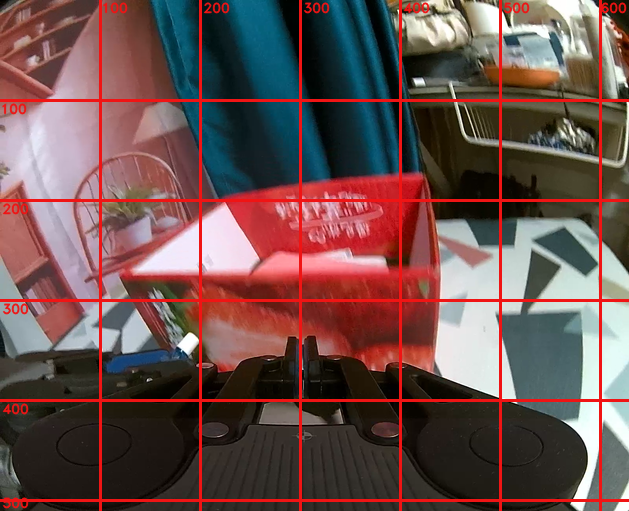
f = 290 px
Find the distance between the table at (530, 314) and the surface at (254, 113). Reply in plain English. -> Roughly 20.2 inches in a straight line.
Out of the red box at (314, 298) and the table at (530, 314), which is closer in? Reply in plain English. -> The red box is closer.
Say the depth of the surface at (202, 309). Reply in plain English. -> Somewhere near 9.5 inches.
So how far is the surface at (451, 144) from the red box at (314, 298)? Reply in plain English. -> 36.3 inches
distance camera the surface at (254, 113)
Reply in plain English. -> Roughly 18.0 inches from the viewpoint.
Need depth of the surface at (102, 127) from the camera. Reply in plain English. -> Depth: 28.6 inches.
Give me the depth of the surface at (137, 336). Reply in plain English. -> The camera is 15.7 inches from the surface at (137, 336).
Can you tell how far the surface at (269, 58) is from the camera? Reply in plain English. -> Estimated at 15.1 inches.
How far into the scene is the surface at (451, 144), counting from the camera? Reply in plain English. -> 32.4 inches or so.
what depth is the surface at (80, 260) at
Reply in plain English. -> 32.1 inches or so.
